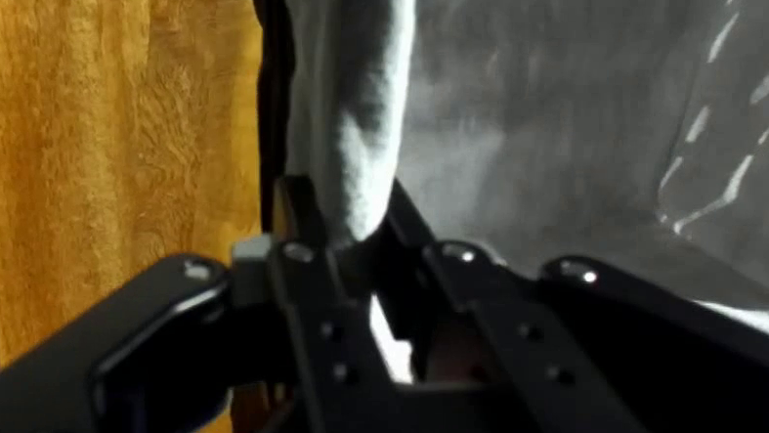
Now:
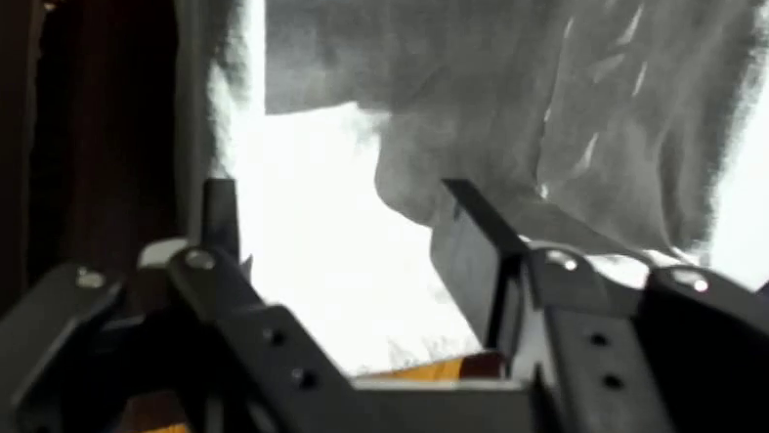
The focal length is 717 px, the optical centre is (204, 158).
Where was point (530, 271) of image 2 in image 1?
on the gripper
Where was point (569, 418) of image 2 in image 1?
on the gripper
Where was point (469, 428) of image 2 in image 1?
on the gripper
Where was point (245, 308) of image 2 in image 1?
on the gripper
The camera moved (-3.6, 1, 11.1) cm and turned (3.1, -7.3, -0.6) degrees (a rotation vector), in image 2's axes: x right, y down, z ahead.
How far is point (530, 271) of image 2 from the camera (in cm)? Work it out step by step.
In image 1: it moves with the camera, so can't triangulate
Depth ~ 12.4 cm
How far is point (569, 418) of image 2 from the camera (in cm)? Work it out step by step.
In image 1: it moves with the camera, so can't triangulate
Depth ~ 8.0 cm
